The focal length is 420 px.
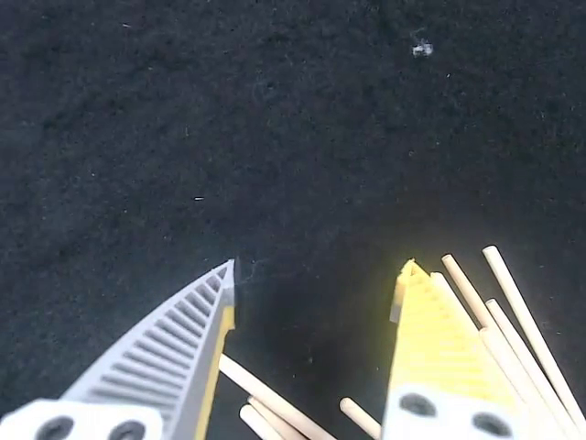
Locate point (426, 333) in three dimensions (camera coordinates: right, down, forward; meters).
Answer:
(0.034, 0.028, 0.098)

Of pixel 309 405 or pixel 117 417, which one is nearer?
pixel 117 417

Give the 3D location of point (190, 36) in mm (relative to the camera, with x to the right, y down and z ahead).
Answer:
(-37, -71, 168)

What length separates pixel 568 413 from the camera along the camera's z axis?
18.2 centimetres

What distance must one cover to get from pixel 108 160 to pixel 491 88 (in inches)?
6.62

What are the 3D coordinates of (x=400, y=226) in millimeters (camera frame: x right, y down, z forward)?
(50, 5, 176)

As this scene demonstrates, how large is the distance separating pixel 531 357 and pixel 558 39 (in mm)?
150

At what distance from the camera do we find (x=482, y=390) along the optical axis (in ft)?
0.264

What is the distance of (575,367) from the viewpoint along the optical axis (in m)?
0.183

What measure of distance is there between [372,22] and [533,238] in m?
0.119

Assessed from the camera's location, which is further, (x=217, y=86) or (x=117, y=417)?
(x=217, y=86)

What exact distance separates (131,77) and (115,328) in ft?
0.311

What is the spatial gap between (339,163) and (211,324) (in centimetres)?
9.5

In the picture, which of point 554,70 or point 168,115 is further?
point 554,70

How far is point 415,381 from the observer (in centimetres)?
8.3

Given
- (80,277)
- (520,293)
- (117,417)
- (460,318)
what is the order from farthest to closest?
(520,293) → (80,277) → (460,318) → (117,417)

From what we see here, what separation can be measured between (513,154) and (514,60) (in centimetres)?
4.5

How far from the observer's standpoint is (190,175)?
162mm

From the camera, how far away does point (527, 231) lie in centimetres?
18.6

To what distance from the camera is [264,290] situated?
0.162 metres

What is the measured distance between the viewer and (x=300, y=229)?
16.8cm

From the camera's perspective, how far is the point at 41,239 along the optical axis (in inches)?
5.92

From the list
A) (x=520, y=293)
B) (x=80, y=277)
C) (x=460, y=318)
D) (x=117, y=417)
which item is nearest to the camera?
(x=117, y=417)
